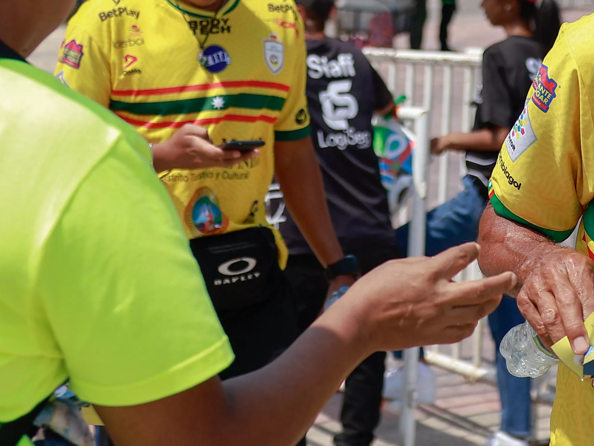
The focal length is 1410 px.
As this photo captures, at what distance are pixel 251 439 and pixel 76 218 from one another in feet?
1.23

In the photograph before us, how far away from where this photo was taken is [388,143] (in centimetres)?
615

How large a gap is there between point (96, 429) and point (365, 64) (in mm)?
1848

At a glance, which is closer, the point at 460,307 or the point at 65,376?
the point at 65,376

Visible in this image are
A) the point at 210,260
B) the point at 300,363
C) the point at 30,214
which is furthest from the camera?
the point at 210,260

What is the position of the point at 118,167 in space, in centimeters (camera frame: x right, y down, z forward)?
(-19, -6, 154)

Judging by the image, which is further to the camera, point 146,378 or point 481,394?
point 481,394

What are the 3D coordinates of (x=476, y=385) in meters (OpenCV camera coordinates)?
(0.89, 0.80, 6.99)

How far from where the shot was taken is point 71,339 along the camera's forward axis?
155 cm

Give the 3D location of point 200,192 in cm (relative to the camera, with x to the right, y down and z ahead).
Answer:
(-27, -9, 403)

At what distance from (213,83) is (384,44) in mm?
16447

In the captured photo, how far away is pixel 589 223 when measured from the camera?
257cm

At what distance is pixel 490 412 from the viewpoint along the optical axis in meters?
6.56

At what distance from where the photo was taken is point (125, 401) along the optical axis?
1.58 m

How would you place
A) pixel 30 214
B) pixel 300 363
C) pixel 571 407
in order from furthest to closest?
pixel 571 407 → pixel 300 363 → pixel 30 214

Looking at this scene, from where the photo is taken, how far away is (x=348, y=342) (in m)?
1.85

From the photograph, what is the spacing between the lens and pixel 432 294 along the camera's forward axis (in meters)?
1.91

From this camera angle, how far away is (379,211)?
5667 millimetres

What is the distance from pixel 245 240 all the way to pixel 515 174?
1.55 metres

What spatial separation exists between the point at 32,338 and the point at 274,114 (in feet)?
8.87

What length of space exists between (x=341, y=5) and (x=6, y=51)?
68.4ft

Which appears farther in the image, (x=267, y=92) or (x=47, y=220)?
(x=267, y=92)

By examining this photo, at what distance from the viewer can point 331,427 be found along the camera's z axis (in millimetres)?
6333
